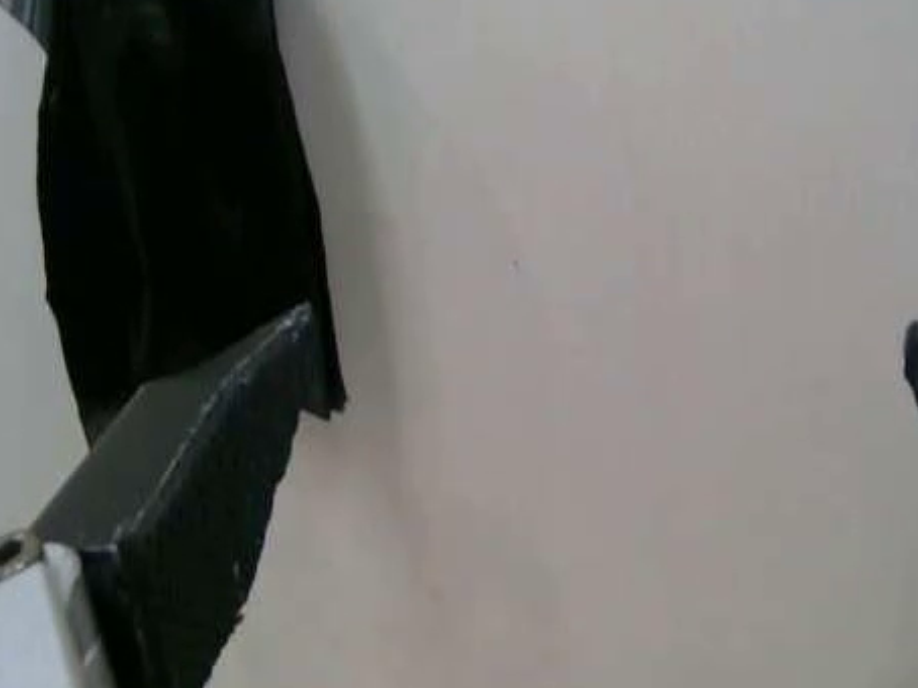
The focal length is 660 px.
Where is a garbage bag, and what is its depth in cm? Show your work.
Location: (180, 223)
Edges: (38, 142), (293, 105)
Apparent span = √((293 − 38)² + (142 − 105)²) = 258 px
True span ≈ 17.1 cm
Distance = focal length × true span / apparent span = 660 × 17.1 / 258 = 43.7 cm
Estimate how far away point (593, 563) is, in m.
0.57
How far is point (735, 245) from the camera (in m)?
0.50
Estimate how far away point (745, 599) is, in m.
0.56
